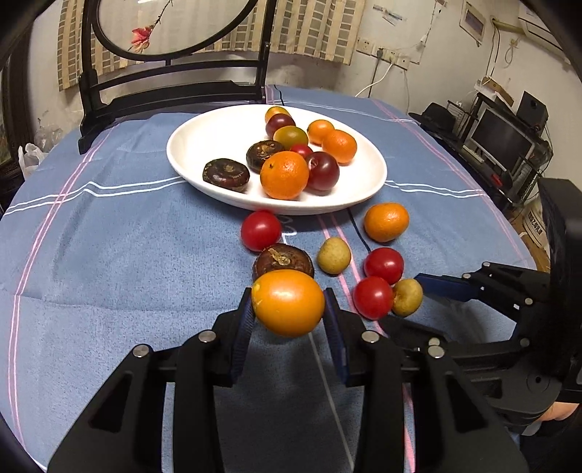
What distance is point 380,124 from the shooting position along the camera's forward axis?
0.435 metres

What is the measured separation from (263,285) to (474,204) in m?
0.384

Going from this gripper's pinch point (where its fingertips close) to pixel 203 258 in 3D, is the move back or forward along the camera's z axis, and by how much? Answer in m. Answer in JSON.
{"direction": "forward", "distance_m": 0.028}

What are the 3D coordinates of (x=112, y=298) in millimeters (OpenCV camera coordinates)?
(-127, 43, 122)

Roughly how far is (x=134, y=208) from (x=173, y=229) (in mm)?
57

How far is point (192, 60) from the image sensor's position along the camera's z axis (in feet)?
2.169

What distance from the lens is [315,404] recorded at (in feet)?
0.345

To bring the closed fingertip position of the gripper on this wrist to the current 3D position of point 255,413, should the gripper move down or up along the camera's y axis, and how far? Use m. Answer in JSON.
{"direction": "down", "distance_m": 0.064}

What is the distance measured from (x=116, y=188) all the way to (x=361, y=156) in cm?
30.5

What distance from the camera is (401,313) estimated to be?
143 millimetres

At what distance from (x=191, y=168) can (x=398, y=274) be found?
0.217m

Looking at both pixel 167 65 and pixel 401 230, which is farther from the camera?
pixel 167 65

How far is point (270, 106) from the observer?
1.036 ft

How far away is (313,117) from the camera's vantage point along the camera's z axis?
315 mm

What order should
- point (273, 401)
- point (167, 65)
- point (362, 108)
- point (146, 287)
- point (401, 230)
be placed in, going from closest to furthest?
point (273, 401) → point (146, 287) → point (401, 230) → point (167, 65) → point (362, 108)

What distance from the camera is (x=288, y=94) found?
48.0 cm

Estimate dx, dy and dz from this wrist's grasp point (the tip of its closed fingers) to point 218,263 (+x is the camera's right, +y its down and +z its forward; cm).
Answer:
(-5.1, -1.7, 2.8)

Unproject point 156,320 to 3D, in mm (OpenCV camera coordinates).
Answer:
(-87, 53, 122)

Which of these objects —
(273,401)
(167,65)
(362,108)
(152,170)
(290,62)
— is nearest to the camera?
(273,401)

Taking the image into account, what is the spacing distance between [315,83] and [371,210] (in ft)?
3.437

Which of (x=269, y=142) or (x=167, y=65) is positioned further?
(x=167, y=65)

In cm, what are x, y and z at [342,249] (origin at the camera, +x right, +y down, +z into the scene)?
(4.0, 0.7, 15.9)

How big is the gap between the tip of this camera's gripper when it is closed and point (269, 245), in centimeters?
4.3

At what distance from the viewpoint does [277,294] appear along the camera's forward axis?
0.326 feet

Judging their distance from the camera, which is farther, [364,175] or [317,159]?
[364,175]

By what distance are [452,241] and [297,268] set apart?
0.666 feet

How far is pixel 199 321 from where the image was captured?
12.9 cm
